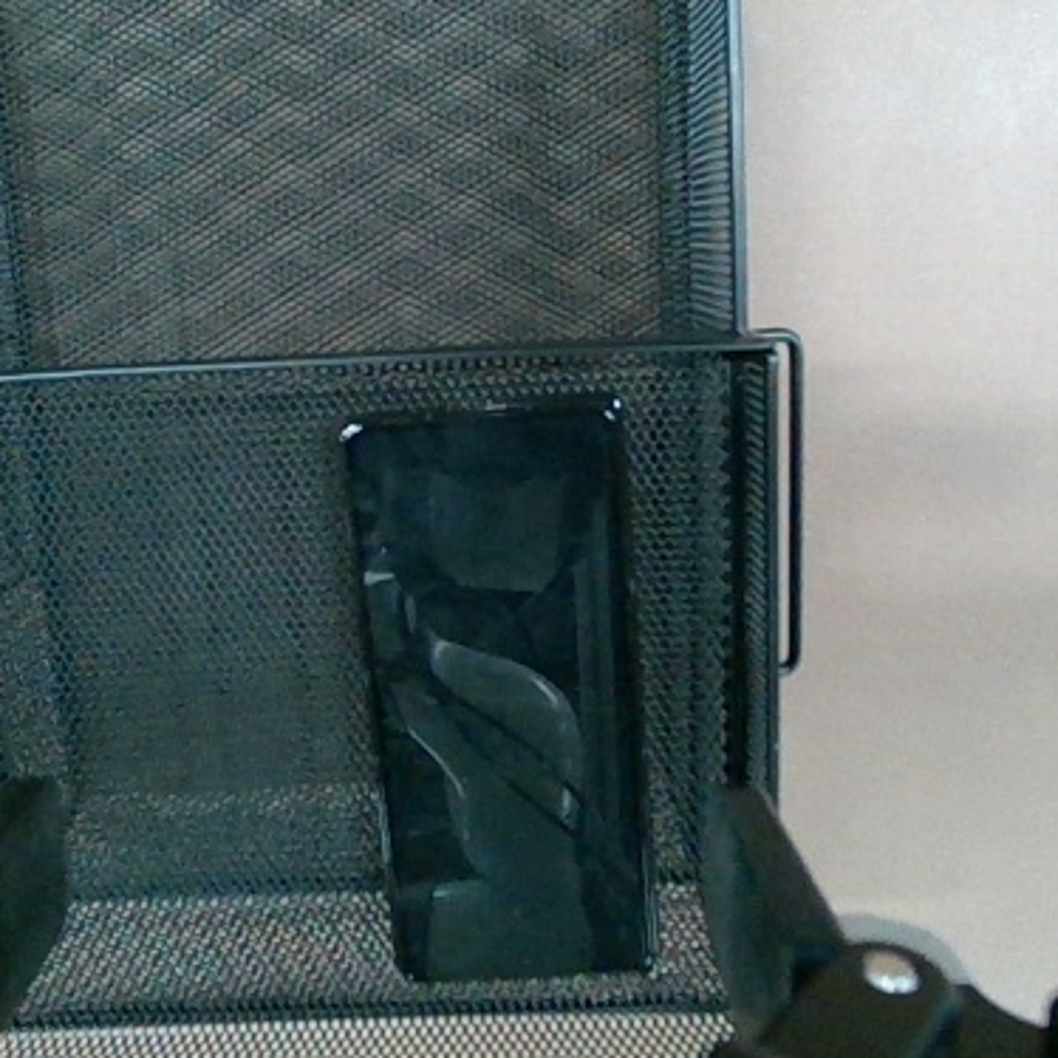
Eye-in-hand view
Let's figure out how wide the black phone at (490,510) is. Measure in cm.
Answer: Something like 6.7 cm.
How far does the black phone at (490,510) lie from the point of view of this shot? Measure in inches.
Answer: It's 10.7 in away.
